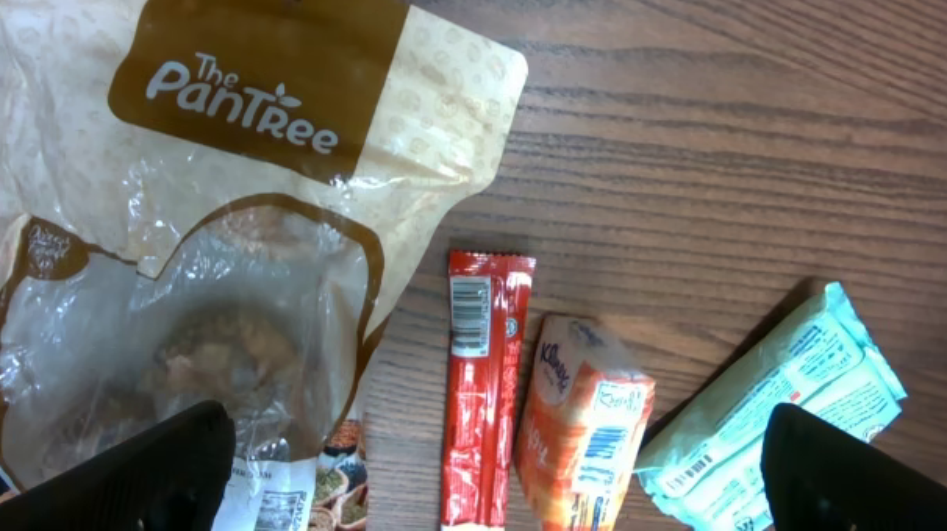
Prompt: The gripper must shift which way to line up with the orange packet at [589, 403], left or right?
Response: right

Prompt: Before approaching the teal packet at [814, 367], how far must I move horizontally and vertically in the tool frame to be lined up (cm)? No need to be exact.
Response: right 14 cm, down 7 cm

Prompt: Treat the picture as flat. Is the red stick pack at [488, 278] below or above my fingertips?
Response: above

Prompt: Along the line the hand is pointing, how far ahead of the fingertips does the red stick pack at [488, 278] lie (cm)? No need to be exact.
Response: 10 cm

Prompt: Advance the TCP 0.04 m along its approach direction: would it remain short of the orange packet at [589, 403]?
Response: yes

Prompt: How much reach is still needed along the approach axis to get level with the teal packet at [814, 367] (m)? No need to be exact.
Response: 0.11 m

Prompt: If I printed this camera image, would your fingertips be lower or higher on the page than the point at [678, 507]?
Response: higher

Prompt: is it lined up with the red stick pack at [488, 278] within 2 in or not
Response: yes

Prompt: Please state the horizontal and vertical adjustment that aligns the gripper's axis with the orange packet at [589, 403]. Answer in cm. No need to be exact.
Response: right 3 cm, down 5 cm

